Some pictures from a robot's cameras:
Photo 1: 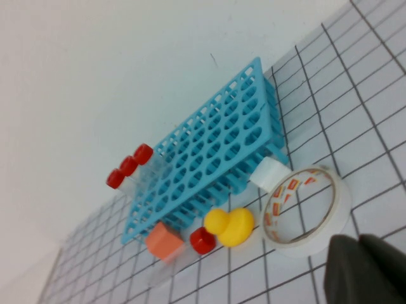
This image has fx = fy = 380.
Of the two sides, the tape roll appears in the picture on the right.
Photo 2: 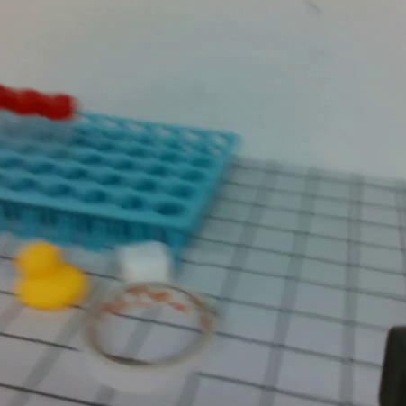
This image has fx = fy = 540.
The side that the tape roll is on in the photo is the left.
